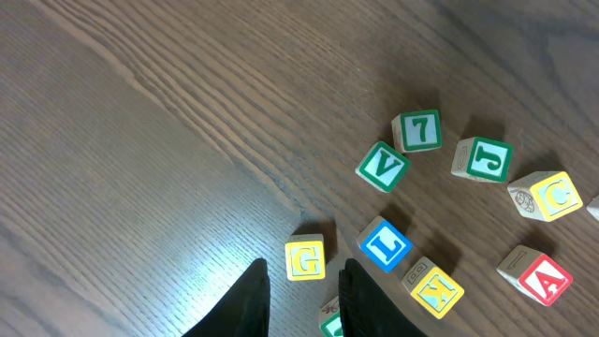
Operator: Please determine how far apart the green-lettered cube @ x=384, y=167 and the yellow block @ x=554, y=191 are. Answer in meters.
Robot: 0.13 meters.
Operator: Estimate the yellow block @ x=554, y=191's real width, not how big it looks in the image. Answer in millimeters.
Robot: 29 millimeters.
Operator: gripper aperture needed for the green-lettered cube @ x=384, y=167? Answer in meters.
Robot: 0.03 meters.
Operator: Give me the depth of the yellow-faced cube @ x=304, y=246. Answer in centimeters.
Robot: 24 centimeters.
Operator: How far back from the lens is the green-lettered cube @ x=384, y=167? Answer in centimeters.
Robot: 24 centimeters.
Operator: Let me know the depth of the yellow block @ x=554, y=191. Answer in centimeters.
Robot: 23 centimeters.
